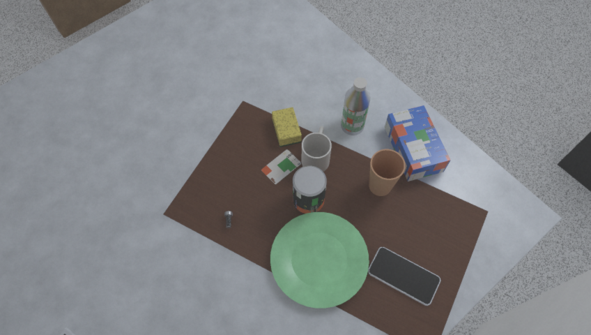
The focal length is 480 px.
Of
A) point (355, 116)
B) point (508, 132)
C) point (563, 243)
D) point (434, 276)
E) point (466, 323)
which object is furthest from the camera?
point (508, 132)

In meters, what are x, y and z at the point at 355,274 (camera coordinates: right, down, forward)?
(0.131, 0.233, 1.055)

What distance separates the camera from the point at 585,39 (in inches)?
97.78

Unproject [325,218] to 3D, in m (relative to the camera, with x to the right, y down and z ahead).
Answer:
(0.068, 0.116, 1.113)

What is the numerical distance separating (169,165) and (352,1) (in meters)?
1.79

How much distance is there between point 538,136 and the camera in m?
2.22

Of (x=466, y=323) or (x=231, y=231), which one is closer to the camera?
(x=231, y=231)

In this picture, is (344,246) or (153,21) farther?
(153,21)

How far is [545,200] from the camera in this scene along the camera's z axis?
2.08 m

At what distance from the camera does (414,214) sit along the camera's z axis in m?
1.13

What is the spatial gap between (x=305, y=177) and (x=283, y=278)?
223 mm

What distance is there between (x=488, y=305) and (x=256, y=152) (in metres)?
1.22

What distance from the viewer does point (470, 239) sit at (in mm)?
1101

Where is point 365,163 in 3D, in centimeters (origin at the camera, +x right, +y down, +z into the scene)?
(17.2, -0.9, 119.1)

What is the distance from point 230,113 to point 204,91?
0.336 feet

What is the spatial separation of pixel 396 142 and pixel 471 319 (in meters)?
1.03

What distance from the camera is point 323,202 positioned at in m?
1.13

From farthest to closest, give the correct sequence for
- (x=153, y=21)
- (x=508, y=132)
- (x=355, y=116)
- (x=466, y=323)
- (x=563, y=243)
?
1. (x=508, y=132)
2. (x=563, y=243)
3. (x=466, y=323)
4. (x=153, y=21)
5. (x=355, y=116)

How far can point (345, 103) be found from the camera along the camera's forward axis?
1142 millimetres

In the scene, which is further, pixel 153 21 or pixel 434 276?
pixel 153 21

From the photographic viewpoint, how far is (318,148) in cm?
119.9

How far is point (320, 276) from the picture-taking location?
41.77 inches

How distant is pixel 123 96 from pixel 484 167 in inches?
37.26
